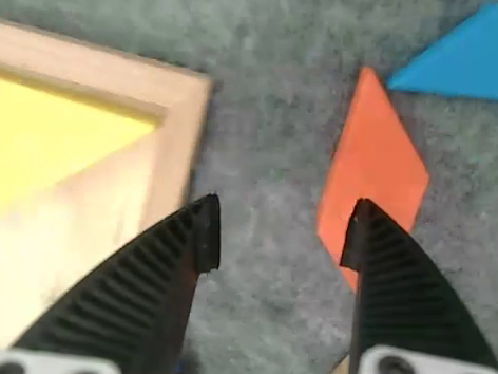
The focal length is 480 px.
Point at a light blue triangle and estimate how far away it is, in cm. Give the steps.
Pixel: (487, 58)
Opposite edges: (478, 97), (487, 4)
Span in the image = sqrt((487 - 478)**2 + (97 - 4)**2) = 93 px
Real span ~ 2.4 cm
Depth = focal length * real span / span in the image = 480 * 2.4 / 93 = 12.4 cm
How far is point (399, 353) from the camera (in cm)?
7.5
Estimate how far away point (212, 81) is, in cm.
13.8
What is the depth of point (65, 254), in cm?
15.2
